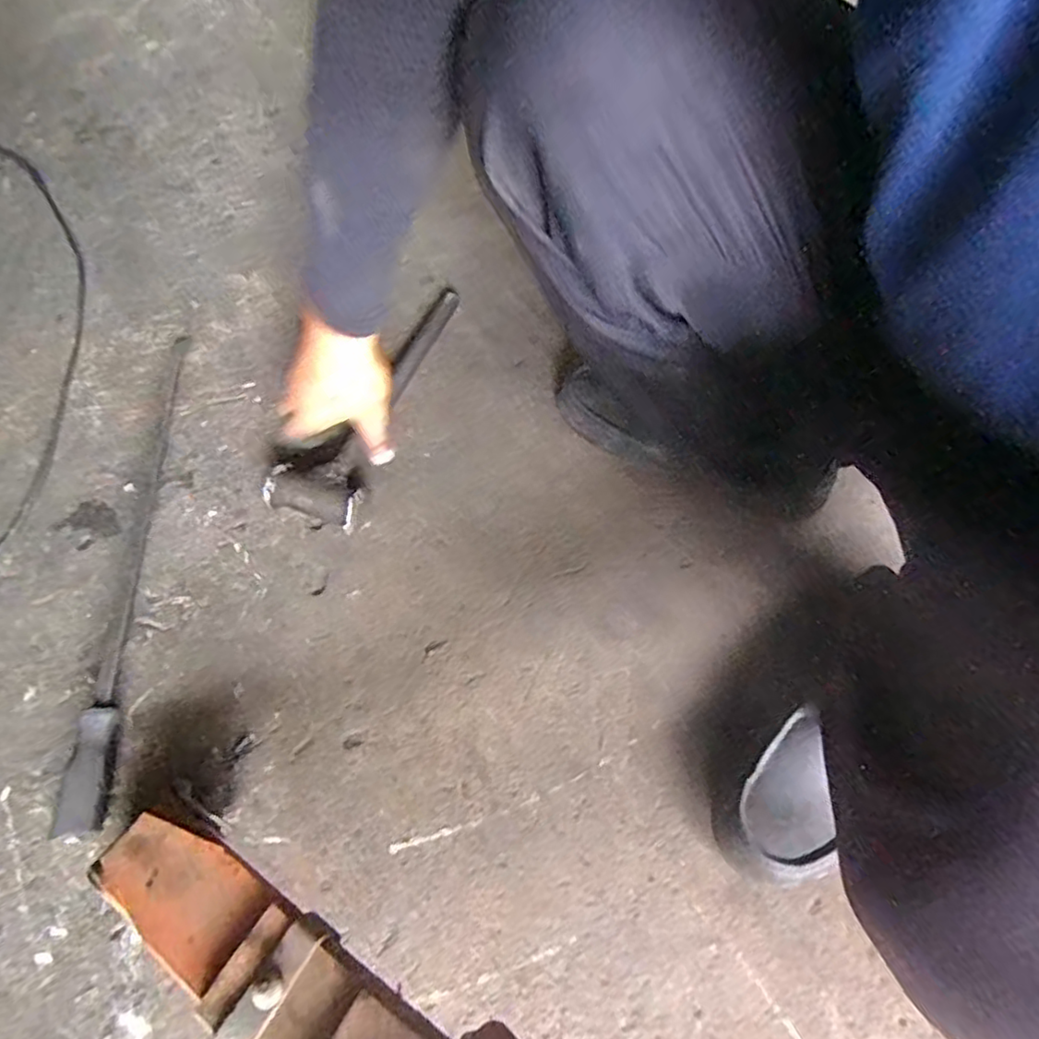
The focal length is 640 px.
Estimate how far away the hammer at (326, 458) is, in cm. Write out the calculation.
Edges: (443, 287), (327, 524)
True span parallel to the image plane ≈ 29.9 cm
Span in the image = √((443 - 327)² + (524 - 287)²) = 264 px
Depth = focal length · true span / span in the image = 640 · 29.9 / 264 = 72.5 cm
